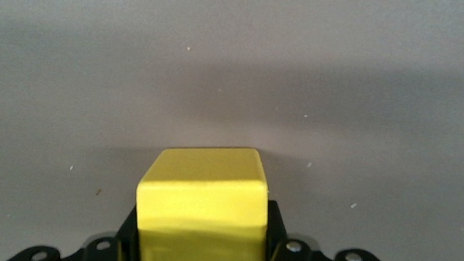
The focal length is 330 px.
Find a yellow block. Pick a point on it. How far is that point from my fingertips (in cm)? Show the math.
Where the fingertips would meet: at (209, 218), depth: about 16.4 cm
Yellow block: at (201, 197), depth: about 12.9 cm
Ahead = object depth - fingertip depth = 12.9 - 16.4 = -3.5 cm
Right of the fingertips: about -0.1 cm
Down from the fingertips: about -2.1 cm
Total distance = sqrt(ahead^2 + right^2 + down^2) = sqrt((-3.5)^2 + (-0.1)^2 + (-2.1)^2) = 4.1 cm
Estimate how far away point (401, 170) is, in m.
0.176
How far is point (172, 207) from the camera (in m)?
0.129
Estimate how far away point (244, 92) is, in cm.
16.5
